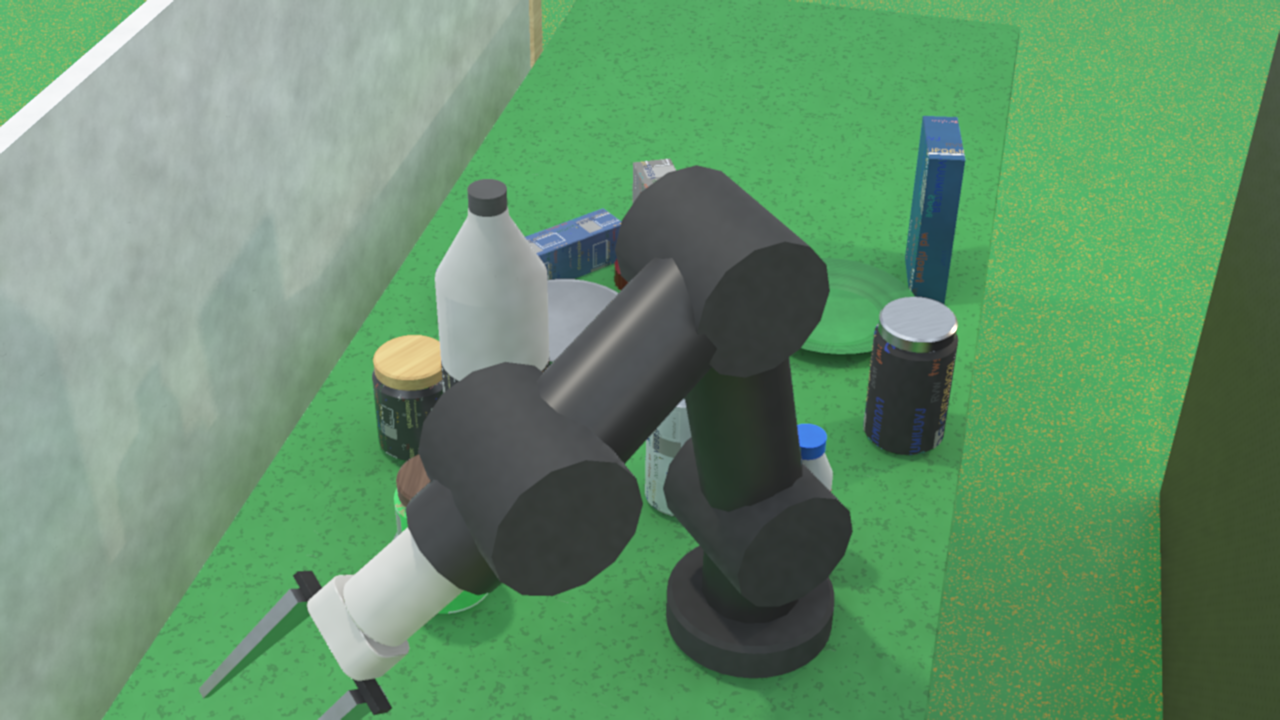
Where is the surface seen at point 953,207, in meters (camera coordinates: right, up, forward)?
(0.306, 0.149, 1.624)

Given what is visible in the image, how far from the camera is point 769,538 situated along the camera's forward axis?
3.928ft

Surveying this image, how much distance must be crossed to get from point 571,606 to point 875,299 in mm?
525

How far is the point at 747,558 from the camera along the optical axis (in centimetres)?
119.7

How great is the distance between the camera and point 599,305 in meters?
1.664

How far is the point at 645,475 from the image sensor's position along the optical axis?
143.1cm

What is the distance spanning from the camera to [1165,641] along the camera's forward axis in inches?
91.95

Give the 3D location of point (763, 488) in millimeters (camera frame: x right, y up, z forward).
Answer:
(89, -92, 1192)

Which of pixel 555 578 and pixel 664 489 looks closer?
pixel 555 578

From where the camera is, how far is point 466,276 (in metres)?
1.271

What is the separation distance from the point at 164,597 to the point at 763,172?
2.676 ft

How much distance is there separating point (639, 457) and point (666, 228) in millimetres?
446

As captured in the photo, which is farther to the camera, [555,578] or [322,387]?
[322,387]

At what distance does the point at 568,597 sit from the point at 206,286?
1.503 feet

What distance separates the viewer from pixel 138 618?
1484mm

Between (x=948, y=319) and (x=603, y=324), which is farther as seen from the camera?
(x=948, y=319)

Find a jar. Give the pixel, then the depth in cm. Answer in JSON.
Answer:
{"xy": [405, 391], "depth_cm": 143.5}

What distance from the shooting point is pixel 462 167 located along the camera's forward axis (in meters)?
2.210
